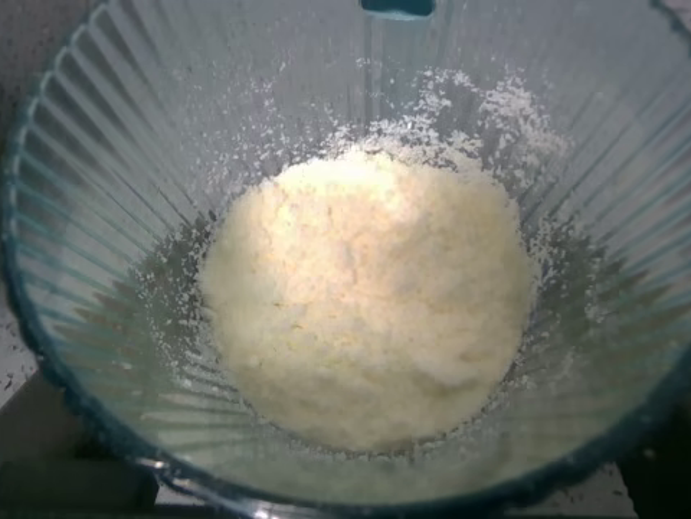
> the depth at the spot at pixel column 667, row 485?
76 millimeters
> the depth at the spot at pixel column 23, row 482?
61 millimeters
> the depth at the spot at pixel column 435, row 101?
126 millimeters
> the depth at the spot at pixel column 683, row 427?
73 millimeters
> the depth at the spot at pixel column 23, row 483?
60 millimeters
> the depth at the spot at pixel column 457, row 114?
126 millimeters
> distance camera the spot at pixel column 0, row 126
194 millimeters
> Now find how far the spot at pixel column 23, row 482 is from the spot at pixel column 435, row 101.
118 millimeters
